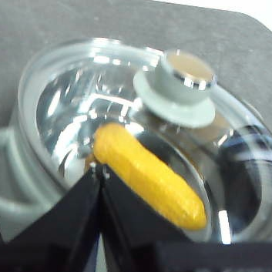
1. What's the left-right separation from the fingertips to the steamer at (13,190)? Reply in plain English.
Lining my fingers up with the steamer at (13,190) takes a sideways move of 6.3 cm left.
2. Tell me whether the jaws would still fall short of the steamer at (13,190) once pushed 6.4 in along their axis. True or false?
False
